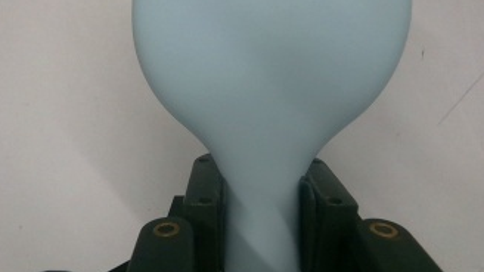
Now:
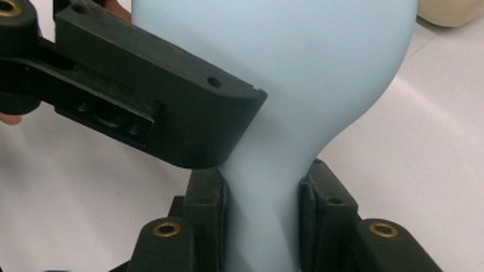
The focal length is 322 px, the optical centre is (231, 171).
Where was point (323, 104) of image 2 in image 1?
moved
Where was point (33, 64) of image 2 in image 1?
moved
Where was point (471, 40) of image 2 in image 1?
out of view
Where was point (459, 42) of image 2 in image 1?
out of view
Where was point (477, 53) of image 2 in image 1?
out of view
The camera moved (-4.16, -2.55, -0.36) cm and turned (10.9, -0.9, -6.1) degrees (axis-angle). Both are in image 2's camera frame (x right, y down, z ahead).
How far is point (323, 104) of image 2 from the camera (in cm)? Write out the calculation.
In image 1: it moved, so can't triangulate
Depth by eye ≈ 7.0 cm
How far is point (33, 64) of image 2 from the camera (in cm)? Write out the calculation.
In image 1: it moved, so can't triangulate
Depth by eye ≈ 5.4 cm
